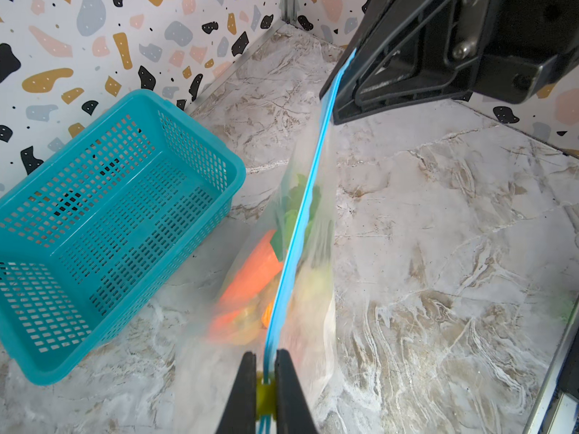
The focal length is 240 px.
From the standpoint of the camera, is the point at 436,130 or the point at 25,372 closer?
the point at 25,372

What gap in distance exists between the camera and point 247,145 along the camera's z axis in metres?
0.483

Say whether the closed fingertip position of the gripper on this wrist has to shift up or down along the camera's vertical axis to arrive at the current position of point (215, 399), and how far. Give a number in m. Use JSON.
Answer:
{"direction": "down", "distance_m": 0.184}

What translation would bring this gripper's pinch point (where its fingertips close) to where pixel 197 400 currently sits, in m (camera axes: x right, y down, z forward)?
(-0.118, 0.185, 0.228)

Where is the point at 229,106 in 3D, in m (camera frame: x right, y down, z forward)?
(-0.132, -0.221, 0.521)

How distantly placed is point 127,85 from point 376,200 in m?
0.482

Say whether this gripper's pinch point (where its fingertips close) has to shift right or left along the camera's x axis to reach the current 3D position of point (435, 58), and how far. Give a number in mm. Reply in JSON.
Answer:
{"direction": "right", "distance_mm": 84}

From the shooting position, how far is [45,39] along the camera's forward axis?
0.991ft

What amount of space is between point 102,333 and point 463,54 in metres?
0.380

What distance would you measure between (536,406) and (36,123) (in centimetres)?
78.1

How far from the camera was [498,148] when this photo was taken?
48.7cm

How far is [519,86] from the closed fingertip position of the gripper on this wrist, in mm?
166

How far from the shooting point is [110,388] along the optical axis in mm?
318

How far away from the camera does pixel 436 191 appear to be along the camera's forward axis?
0.453 m

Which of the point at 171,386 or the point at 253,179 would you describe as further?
the point at 253,179

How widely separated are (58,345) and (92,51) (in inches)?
15.69

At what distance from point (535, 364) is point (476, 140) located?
0.343 meters

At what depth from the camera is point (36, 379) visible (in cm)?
23.3

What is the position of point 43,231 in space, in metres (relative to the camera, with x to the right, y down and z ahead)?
(-0.410, 0.022, 0.362)

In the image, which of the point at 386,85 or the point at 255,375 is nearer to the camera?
the point at 255,375

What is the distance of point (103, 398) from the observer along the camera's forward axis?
1.029 feet

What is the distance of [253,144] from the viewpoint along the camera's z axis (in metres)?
0.484

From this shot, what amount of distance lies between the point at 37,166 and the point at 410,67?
52.0 cm

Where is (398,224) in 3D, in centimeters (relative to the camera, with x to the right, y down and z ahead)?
(17.7, 1.3, 42.7)

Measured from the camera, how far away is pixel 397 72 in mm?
152

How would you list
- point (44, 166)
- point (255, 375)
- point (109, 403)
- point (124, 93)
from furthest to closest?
point (124, 93) → point (44, 166) → point (109, 403) → point (255, 375)

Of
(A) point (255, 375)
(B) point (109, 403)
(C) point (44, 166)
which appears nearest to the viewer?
(A) point (255, 375)
